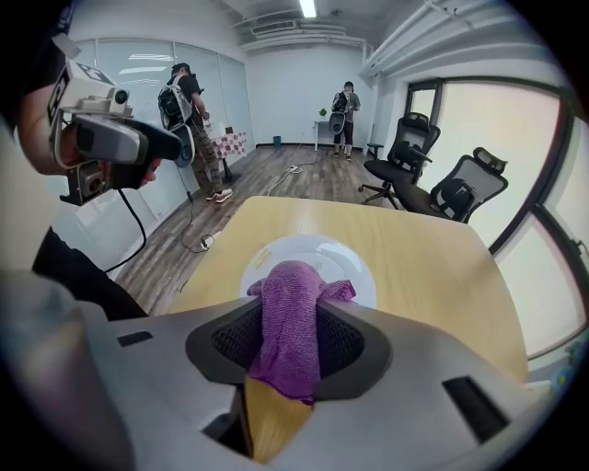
- Estimate how far from the lens the plate located at x=317, y=258 is.
- 7.2 inches
- Estimate depth: the cloth located at x=291, y=316.
- 3.0 inches
- Guess how far the point at x=269, y=238 is from the lens.
- 8.9 inches
- Please tell me the depth of the point at x=318, y=135 as seen from the camera.
- 132.7 inches
- Compare the point at x=216, y=186 with the point at x=369, y=174: which one is closer to the camera?
- the point at x=216, y=186
- More than 4 inches between the camera and the point at x=242, y=313? Write 1 for yes and 0 for no.
- 0
- Find the depth of the point at x=329, y=259.
- 7.1 inches
